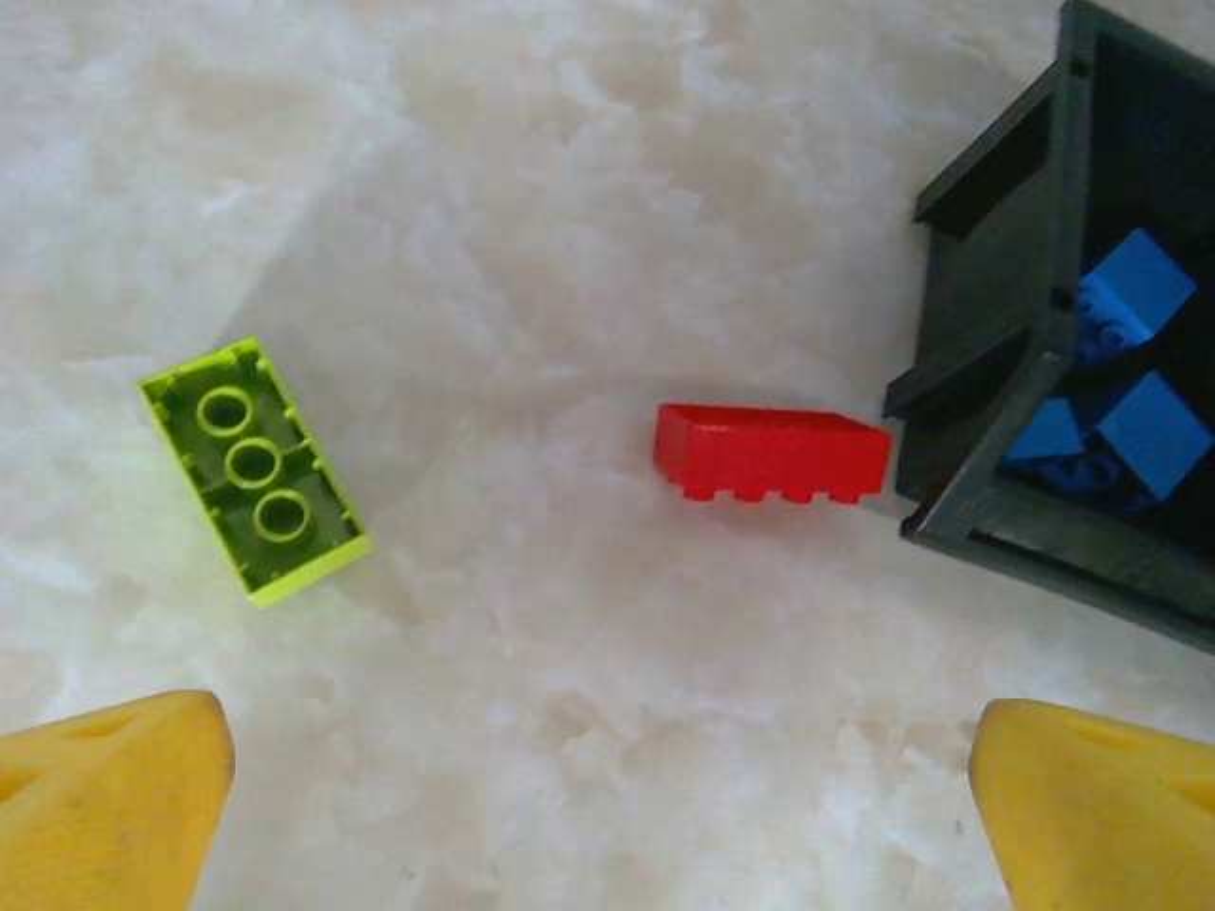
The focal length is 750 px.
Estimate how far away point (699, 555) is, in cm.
23.4
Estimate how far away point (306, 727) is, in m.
0.19
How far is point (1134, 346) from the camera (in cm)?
26.9
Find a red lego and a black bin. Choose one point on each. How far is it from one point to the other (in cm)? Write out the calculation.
Red lego: pixel (752, 454), depth ≈ 21.2 cm
Black bin: pixel (1103, 152), depth ≈ 27.5 cm
Difference across the image ≈ 18.4 cm
Depth difference = 27.5 - 21.2 = 6.3 cm
Straight-line distance = √(difference across the image² + depth difference²) = √(18.4² + 6.3²) = 19.4 cm
